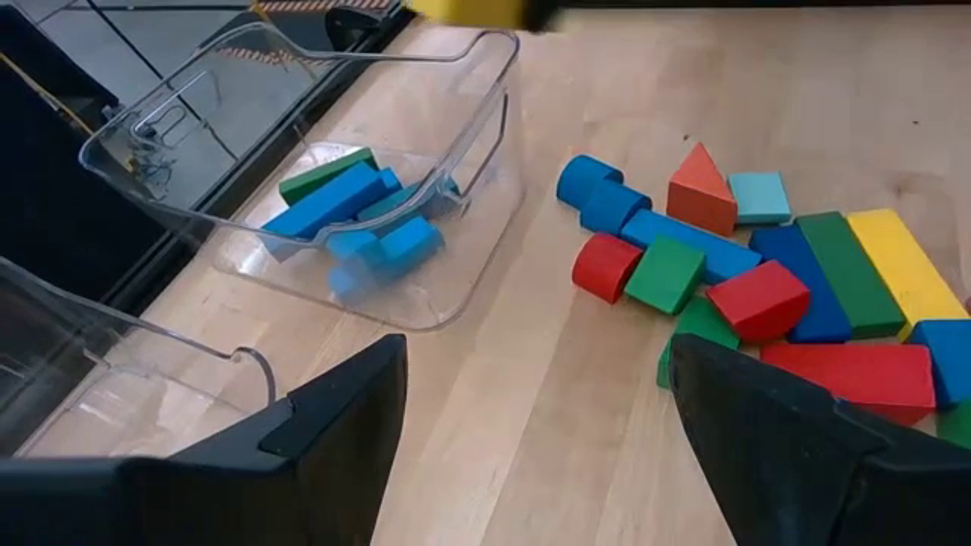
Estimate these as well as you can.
Tracing a straight line with your finger from the yellow block at (926, 298) toward the teal block at (760, 196), do you move right or left?
=> Left
One person says the teal block at (760, 196) is left of the short blue block at (942, 335) in the camera view; another says right. Which word did the correct person use: left or right?
=> Left
Would a small pan to the left move the yellow block at (926, 298) closer to the edge of the picture?
=> Yes
For someone facing the lens head-on, which arm, right or left, would have to reach across their body to touch the short blue block at (942, 335)?
=> Right
